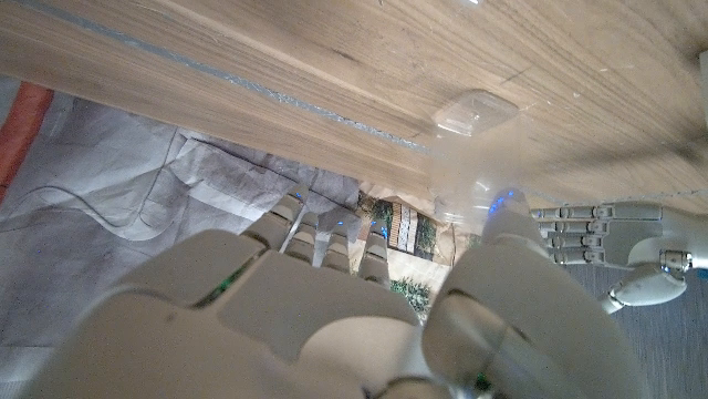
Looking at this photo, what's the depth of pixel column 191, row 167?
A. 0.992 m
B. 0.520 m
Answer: B
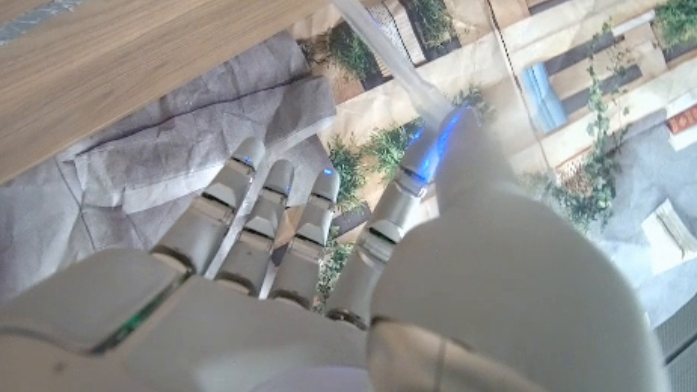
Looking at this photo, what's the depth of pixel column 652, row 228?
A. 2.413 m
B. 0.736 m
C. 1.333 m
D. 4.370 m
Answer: B
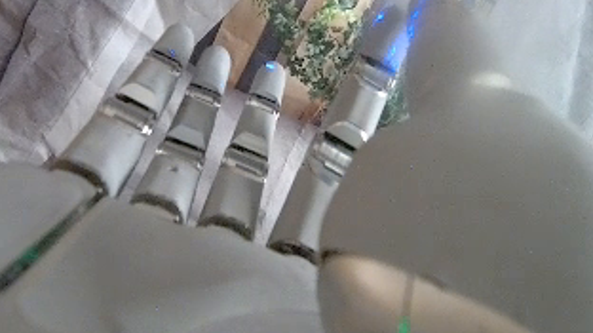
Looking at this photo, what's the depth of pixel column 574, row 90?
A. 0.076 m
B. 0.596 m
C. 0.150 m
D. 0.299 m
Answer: B
